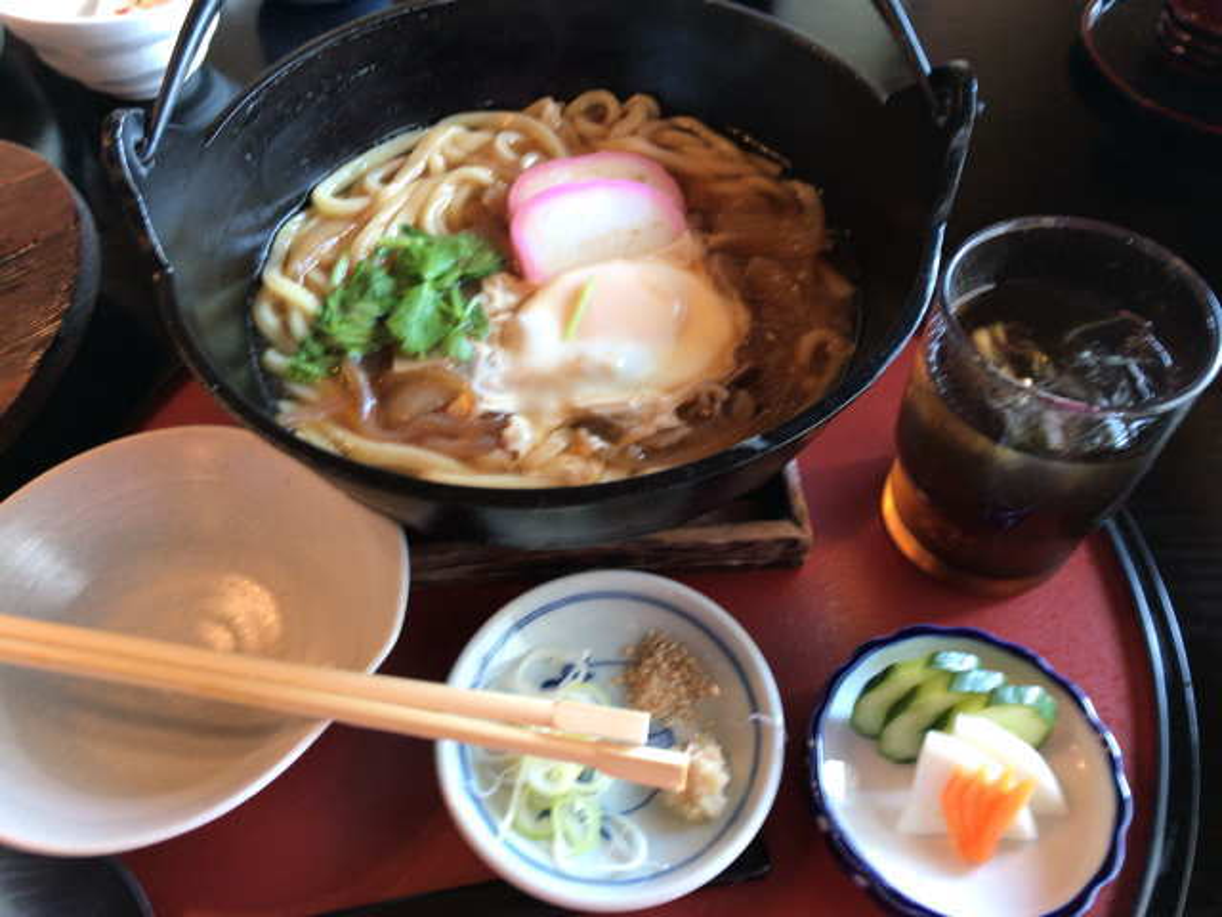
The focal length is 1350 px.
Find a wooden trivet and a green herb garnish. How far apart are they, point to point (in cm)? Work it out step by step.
Wooden trivet: at (669, 551), depth ≈ 37.9 cm
Green herb garnish: at (400, 302), depth ≈ 39.6 cm
Offset in the image plane ≈ 10.6 cm
Depth offset = 39.6 − 37.9 = 1.7 cm
Distance = √(offset in the image plane² + depth offset²) = √(10.6² + 1.7²) = 10.7 cm
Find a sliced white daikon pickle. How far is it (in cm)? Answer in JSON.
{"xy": [940, 776], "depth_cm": 32.6}
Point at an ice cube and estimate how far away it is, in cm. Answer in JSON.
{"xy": [1112, 362], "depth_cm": 36.9}
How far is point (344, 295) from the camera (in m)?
0.403
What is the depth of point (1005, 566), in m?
0.378
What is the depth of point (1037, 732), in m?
0.337
